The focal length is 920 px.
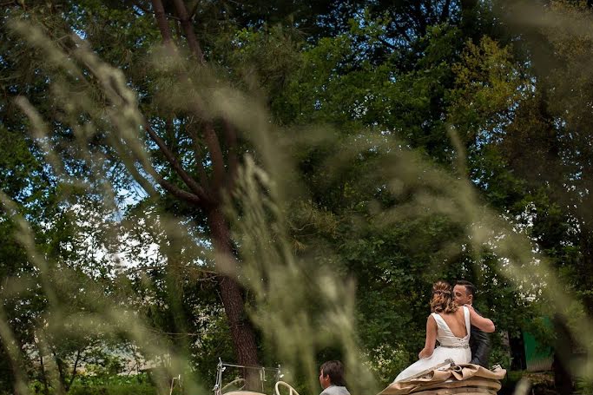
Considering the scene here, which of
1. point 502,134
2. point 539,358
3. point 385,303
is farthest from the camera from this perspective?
point 539,358

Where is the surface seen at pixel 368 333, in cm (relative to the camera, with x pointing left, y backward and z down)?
(-103, -1327, 196)

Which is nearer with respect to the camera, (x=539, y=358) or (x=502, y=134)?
(x=502, y=134)

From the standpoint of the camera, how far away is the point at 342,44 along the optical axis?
53.1 feet

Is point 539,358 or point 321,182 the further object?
point 539,358

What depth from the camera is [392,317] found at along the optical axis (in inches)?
529

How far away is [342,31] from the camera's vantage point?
20215 mm

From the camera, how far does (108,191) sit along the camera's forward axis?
14.4 meters

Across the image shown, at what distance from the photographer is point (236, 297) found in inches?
591

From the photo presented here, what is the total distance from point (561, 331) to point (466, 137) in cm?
371

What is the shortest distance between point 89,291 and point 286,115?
4.42 metres

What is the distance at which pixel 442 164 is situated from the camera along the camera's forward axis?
608 inches

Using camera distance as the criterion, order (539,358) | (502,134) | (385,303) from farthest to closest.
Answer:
1. (539,358)
2. (502,134)
3. (385,303)

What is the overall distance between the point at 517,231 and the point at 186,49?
6.31 meters

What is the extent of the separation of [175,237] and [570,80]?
275 inches

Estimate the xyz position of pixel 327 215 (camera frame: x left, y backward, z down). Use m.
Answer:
(-0.48, -14.13, 0.28)

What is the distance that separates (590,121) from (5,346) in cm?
1066

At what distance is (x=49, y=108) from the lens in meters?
15.8

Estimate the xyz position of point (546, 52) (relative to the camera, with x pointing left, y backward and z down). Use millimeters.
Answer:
(-4443, -16546, -2577)

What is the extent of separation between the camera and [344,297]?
13552 mm

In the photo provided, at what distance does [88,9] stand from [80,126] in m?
2.20

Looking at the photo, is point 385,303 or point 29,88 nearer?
point 385,303

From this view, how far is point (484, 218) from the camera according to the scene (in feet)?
47.4
